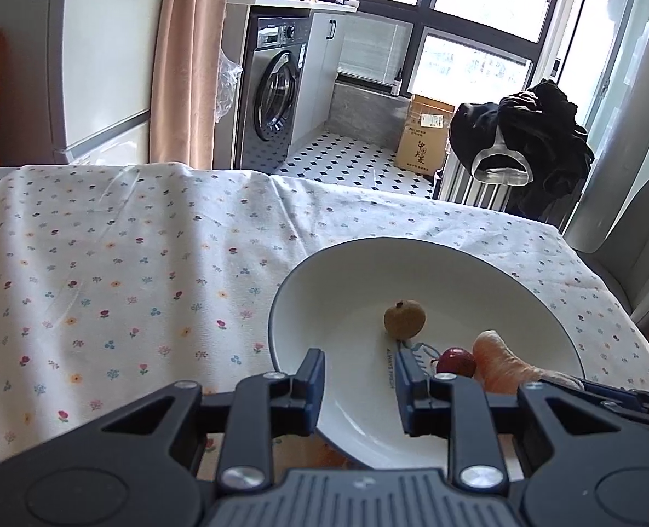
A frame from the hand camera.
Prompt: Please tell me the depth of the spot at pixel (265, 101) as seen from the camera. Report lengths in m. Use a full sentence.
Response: The spot at pixel (265, 101) sits 1.669m from the camera.

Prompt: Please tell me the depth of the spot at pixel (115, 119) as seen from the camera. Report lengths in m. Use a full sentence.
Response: The spot at pixel (115, 119) sits 0.897m from the camera.

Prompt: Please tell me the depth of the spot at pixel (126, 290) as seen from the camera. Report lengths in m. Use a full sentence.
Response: The spot at pixel (126, 290) sits 0.273m from the camera.

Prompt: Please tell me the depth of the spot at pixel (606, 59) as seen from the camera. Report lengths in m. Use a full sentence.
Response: The spot at pixel (606, 59) sits 1.092m from the camera.

